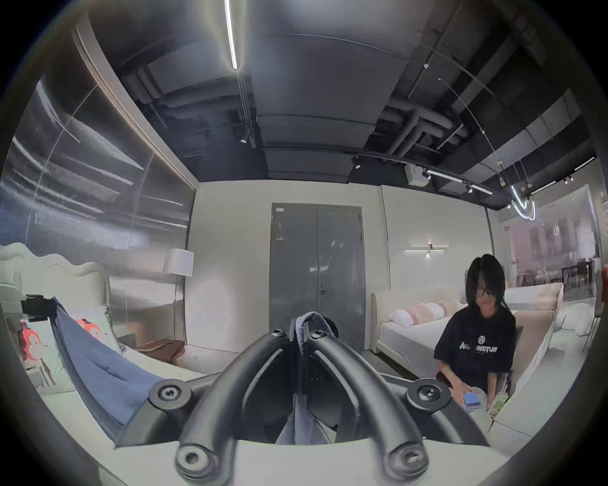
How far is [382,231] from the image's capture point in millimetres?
2776

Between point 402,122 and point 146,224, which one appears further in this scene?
point 402,122

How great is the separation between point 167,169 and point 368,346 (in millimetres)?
3854

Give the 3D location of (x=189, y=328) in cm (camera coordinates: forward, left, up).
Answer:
(220.1, 174.5, -129.3)

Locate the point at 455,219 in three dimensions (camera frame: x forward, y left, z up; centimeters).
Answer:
(291.2, -320.1, 52.8)

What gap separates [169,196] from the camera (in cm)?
198.5

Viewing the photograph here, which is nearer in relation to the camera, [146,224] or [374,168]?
[146,224]

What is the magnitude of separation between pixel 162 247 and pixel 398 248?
3508mm

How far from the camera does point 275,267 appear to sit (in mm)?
2543

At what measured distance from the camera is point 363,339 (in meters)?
2.401

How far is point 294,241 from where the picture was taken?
264.8 cm

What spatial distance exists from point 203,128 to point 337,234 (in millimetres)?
3010

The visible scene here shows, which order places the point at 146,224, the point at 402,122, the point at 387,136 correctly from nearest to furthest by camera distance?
the point at 146,224, the point at 402,122, the point at 387,136

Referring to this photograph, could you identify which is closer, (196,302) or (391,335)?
(391,335)

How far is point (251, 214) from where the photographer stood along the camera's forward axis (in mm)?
2682

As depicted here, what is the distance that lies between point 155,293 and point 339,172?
310.5 cm

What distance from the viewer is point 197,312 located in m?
2.274

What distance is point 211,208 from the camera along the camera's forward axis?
2.658 meters

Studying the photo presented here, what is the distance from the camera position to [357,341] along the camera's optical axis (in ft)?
7.865

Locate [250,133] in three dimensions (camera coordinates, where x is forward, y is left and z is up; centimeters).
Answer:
(163.8, 57.2, 117.4)

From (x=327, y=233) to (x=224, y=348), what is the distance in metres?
2.334

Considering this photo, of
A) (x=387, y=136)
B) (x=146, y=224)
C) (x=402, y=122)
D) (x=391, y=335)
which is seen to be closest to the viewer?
(x=146, y=224)

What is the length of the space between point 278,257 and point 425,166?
262.2 centimetres
